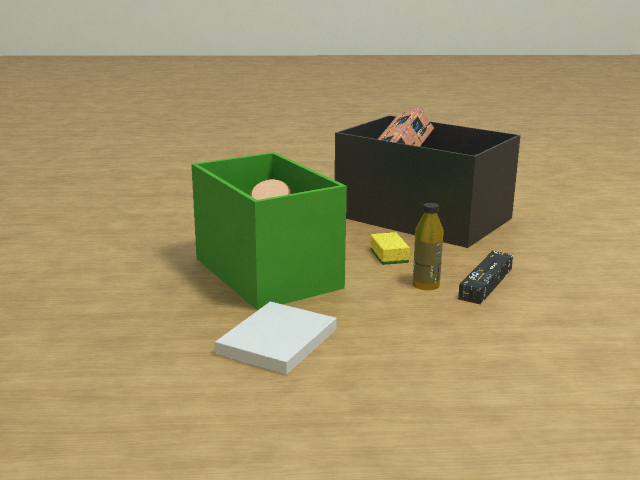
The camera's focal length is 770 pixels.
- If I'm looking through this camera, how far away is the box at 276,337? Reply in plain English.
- Estimated at 1.34 m.
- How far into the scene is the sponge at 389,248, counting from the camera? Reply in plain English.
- It's 1.69 m away.
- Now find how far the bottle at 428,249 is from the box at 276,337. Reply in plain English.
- They're about 0.39 m apart.
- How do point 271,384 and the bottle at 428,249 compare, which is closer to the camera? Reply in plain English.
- The nearer one is point 271,384.
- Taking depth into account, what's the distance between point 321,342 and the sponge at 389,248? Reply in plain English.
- 0.39 m or so.
